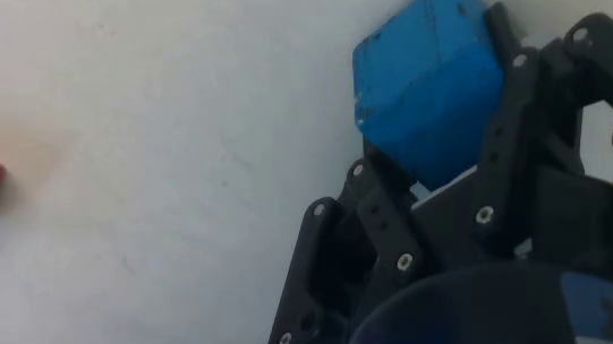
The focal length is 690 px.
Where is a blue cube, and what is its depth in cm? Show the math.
Position in the image: (426, 70)
Opposite edges: (371, 141), (491, 44)
Span in the image = √((491 - 371)² + (141 - 44)²) = 154 px
Physical span ≈ 5.3 cm
Depth = focal length × physical span / span in the image = 690 × 5.3 / 154 = 23.7 cm
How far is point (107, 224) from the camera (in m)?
0.350
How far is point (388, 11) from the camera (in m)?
0.277
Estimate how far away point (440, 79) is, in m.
0.229
